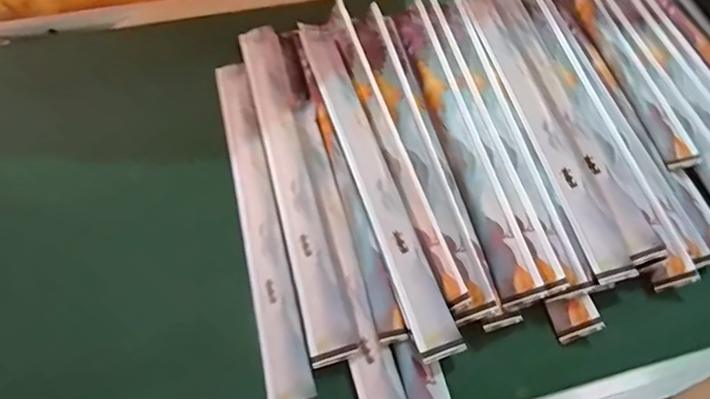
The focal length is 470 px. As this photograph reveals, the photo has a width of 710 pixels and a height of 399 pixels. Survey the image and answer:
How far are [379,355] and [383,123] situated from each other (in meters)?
0.170

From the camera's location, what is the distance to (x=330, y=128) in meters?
0.363

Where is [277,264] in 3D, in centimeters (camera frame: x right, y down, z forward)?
(-5.2, 4.4, 32.5)

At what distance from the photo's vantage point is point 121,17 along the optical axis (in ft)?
1.461

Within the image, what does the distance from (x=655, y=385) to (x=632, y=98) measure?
22.7 cm

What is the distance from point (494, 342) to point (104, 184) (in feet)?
1.168

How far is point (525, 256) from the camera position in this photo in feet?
1.022

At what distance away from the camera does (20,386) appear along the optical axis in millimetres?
446

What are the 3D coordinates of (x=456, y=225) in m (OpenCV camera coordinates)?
(0.071, 0.018, 0.323)

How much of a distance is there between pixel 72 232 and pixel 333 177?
0.858ft

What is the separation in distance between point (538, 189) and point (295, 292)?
18.6 centimetres

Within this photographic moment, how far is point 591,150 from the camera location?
1.140ft

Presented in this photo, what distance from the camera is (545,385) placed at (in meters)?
0.297

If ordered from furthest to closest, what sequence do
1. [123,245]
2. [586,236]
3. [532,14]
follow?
1. [123,245]
2. [532,14]
3. [586,236]

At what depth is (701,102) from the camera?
38.1 cm

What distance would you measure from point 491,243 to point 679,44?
283 mm

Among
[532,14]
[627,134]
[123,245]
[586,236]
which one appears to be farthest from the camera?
[123,245]

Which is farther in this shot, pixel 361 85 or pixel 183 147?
pixel 183 147

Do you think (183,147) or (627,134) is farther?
(183,147)

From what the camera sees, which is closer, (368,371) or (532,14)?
(368,371)

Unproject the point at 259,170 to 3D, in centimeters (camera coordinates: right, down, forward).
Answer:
(-7.1, -2.2, 35.6)

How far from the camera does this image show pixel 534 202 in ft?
1.077

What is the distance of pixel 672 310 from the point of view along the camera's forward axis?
31.5 cm
